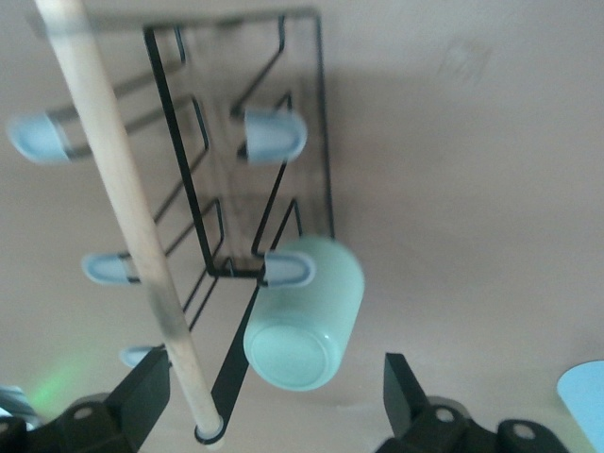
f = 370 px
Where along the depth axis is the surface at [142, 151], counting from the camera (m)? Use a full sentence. The camera is separated from the surface at [142, 151] by 0.327 meters.
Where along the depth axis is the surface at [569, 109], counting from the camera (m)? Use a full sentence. The camera is separated from the surface at [569, 109] by 0.259 meters.
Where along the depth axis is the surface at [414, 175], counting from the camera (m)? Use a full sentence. The camera is separated from the surface at [414, 175] by 0.300 meters.
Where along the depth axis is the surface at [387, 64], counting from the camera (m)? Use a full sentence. The camera is separated from the surface at [387, 64] by 0.263 meters.
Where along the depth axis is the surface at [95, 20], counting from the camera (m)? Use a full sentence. The camera is separated from the surface at [95, 20] by 0.277 meters.
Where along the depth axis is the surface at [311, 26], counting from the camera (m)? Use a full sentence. The camera is separated from the surface at [311, 26] by 0.258 meters.
